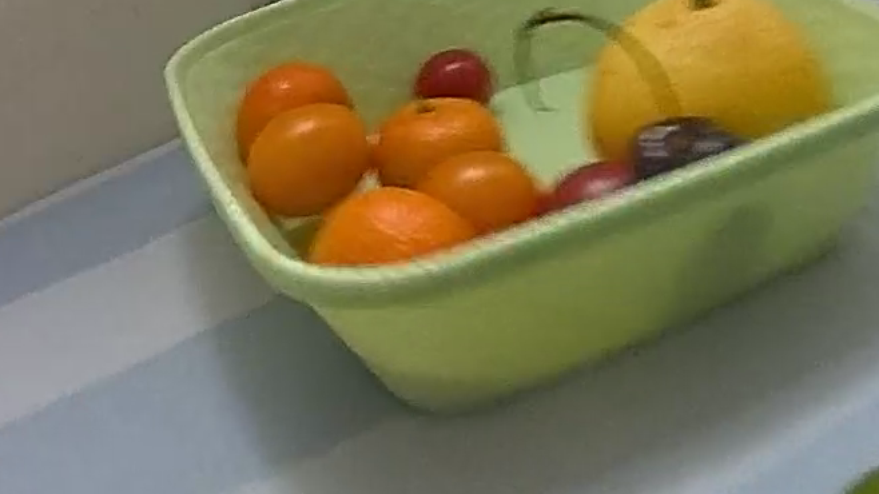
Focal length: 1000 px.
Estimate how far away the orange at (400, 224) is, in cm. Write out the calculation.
Physical size ≈ 3.1 cm
Opposite edges: (319, 228), (465, 221)
Size in pixels = √((465 - 319)² + (228 - 221)²) = 146 px
Depth = focal length · physical size / size in pixels = 1000 · 3.1 / 146 = 21.2 cm
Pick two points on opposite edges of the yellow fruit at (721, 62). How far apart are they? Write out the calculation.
Physical size ≈ 5.5 cm
Opposite edges: (590, 83), (812, 49)
Size in pixels = √((812 - 590)² + (83 - 49)²) = 225 px
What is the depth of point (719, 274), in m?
0.22
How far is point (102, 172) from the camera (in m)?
0.34
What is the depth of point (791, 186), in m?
0.20
